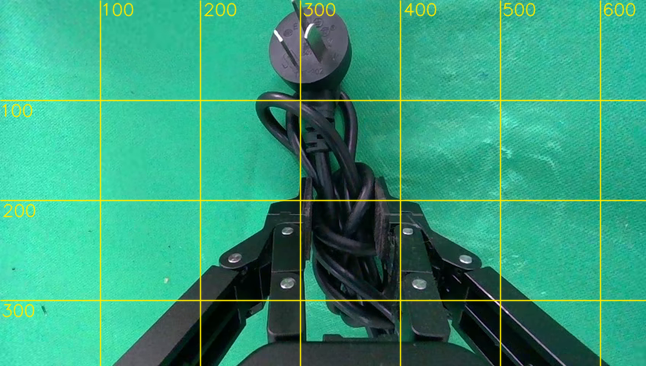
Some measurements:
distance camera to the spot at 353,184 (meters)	0.15
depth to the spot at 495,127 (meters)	0.16
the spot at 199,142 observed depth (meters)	0.18
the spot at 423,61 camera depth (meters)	0.16
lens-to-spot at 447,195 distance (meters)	0.17
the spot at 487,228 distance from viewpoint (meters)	0.17
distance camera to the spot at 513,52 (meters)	0.15
